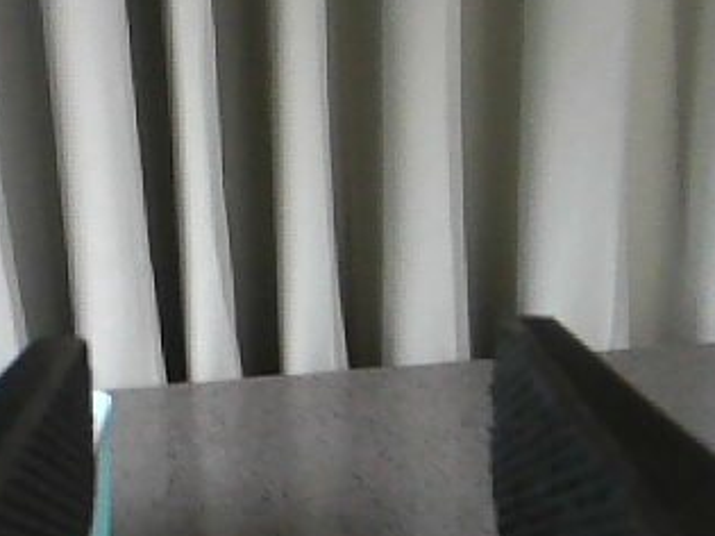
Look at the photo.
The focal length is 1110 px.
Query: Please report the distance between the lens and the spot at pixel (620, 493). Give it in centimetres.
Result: ~8.6 centimetres
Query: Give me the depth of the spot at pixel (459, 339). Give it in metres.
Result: ~0.850 metres
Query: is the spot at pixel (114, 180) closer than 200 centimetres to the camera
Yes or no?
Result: yes
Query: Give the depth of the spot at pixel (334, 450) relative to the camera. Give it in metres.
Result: ~0.744 metres
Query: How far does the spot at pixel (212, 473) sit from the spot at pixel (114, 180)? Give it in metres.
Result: ~0.210 metres
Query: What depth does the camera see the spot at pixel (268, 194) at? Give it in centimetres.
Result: ~80.9 centimetres
